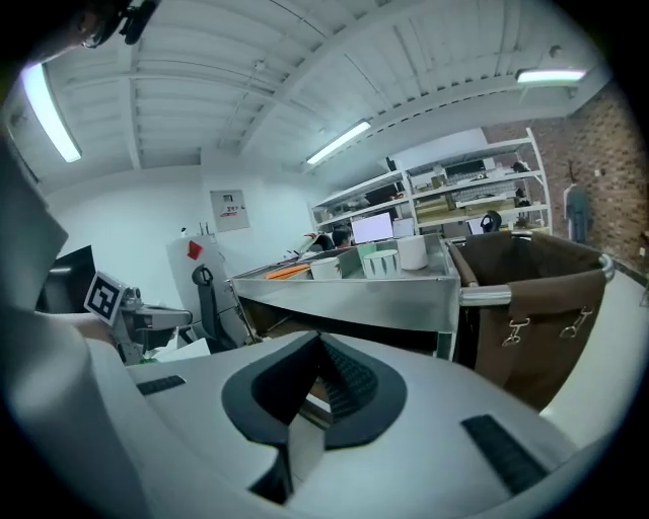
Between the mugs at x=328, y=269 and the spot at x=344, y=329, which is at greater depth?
the spot at x=344, y=329
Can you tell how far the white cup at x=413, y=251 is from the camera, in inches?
15.7 in
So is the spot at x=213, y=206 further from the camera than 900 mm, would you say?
yes
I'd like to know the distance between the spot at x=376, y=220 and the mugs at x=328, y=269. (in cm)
189.9 cm
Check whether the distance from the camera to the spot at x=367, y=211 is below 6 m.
yes
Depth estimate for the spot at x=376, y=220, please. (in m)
2.033 m
